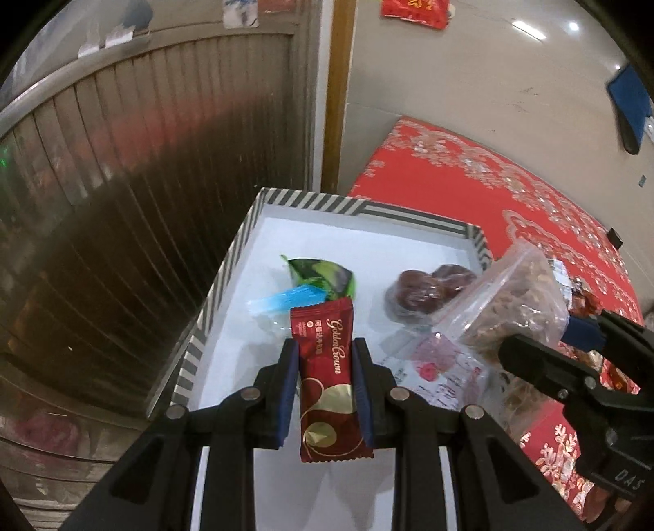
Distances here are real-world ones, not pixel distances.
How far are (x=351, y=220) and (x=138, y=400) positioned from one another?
0.398 meters

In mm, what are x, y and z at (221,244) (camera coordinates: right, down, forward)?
(-177, -64, 409)

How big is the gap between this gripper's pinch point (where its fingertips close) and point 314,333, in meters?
0.010

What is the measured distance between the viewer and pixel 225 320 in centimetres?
18.1

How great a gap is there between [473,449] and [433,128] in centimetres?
66.0

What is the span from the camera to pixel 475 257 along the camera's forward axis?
0.727 feet

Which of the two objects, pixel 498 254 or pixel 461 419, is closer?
pixel 461 419

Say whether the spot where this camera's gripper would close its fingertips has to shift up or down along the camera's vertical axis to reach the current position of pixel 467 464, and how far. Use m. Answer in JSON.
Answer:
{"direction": "down", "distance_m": 0.017}

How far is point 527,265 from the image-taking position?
101 mm

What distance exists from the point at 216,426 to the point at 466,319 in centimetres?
10.5

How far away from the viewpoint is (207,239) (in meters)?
0.364

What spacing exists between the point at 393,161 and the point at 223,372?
364 millimetres

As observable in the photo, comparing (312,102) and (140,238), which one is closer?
(140,238)

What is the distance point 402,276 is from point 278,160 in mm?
432

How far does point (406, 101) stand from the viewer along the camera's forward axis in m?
0.509

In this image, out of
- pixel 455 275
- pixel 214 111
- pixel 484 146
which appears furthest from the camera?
pixel 484 146

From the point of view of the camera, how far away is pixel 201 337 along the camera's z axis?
14.6 centimetres

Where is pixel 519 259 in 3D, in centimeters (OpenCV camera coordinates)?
(10.8, -1.2, 10.6)

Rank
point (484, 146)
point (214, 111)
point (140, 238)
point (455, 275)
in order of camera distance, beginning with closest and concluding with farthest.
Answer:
point (455, 275) < point (140, 238) < point (214, 111) < point (484, 146)

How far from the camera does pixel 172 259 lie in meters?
0.301

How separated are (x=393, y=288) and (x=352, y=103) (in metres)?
0.632

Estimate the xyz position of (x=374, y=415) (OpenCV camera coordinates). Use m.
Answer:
(0.017, 0.043, 0.072)

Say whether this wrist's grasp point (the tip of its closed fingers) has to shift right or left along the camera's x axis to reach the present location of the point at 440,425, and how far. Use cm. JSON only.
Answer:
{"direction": "right", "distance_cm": 3.8}

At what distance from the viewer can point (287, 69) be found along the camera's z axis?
350mm

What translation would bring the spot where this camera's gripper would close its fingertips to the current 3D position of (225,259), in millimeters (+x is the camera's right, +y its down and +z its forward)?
(-69, -50, 39)

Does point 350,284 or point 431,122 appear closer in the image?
point 350,284

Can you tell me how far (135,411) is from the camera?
26.9cm
